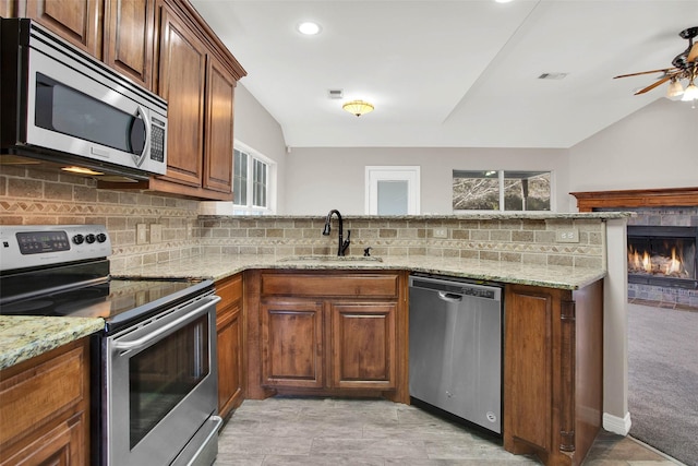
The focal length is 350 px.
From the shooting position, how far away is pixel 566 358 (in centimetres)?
154

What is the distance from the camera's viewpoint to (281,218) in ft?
8.78

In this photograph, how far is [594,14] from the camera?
3.03 metres

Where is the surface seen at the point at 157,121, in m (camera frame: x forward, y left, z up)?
(1.53, 0.82, 0.48)

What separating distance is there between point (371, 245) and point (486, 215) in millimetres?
837

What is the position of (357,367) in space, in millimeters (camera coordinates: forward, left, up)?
(2150, -50, -813)

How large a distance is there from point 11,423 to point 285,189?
5.32 m

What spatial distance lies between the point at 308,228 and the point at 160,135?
131cm

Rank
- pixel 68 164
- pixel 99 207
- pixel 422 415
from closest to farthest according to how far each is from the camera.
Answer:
1. pixel 68 164
2. pixel 99 207
3. pixel 422 415

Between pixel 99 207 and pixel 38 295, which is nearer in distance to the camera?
pixel 38 295

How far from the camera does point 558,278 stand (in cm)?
160

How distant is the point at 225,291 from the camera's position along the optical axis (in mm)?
1888

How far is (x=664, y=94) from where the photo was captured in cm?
505

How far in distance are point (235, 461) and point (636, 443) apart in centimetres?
200

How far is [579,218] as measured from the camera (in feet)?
6.49

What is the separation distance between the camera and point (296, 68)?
352cm

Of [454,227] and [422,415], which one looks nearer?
[422,415]

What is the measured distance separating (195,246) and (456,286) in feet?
6.09

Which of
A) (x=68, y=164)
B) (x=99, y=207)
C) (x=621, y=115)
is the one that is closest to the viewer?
(x=68, y=164)

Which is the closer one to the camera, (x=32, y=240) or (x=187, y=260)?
(x=32, y=240)

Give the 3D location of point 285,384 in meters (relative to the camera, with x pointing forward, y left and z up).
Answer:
(2.17, 0.39, -0.93)

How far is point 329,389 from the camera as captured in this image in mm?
2170

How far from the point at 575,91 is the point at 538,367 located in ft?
14.9
